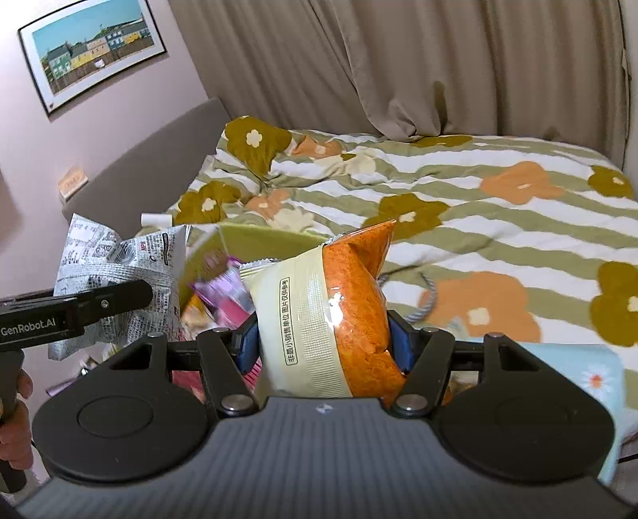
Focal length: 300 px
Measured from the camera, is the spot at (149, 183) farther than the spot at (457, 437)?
Yes
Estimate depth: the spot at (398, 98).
1142 mm
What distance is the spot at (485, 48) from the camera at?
834 mm
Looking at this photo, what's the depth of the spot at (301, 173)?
1124 mm
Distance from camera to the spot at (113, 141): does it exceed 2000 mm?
No
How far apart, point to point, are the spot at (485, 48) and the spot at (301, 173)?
922 mm
